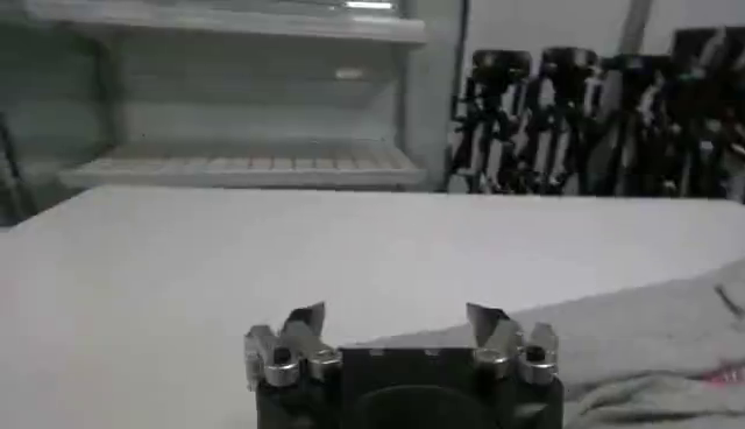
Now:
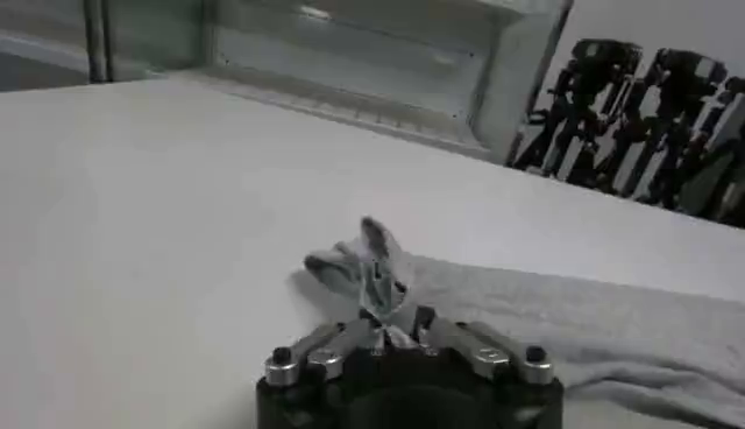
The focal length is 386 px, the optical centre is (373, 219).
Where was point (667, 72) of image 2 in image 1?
[553, 65]
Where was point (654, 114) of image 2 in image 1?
[552, 102]
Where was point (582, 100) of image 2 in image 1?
[490, 104]
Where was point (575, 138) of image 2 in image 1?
[494, 140]
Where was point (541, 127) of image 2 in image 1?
[462, 135]
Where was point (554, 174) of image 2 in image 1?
[484, 173]
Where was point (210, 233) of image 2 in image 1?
[227, 366]
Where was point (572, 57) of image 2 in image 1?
[474, 66]
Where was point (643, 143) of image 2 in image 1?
[549, 130]
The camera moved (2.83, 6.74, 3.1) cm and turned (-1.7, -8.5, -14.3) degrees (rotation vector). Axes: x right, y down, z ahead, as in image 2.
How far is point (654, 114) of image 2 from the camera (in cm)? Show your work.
In image 1: (552, 102)
Lens distortion: small
Without the rotation = (552, 102) rotated by (1.7, 8.5, 14.3) degrees = (657, 139)
Shift in y = 139 − 114 = 25 px
Pixels from centre = 139 − 219 = -80 px
Depth = (focal length × move down − pixels from centre × move ahead) / shift = (386 × 6.74 − (-80) × 3.1) / 25 = (2601.64 − (-248)) / 25 = 2849.64 / 25 = 114.0 cm
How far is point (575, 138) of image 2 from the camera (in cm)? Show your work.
In image 1: (494, 140)
Lens distortion: small
Without the rotation = (494, 140) rotated by (1.7, 8.5, 14.3) degrees = (580, 165)
Shift in y = 165 − 138 = 27 px
Pixels from centre = 165 − 219 = -54 px
Depth = (focal length × move down − pixels from centre × move ahead) / shift = (386 × 6.74 − (-54) × 3.1) / 27 = (2601.64 − (-167.4)) / 27 = 2769.04 / 27 = 102.6 cm
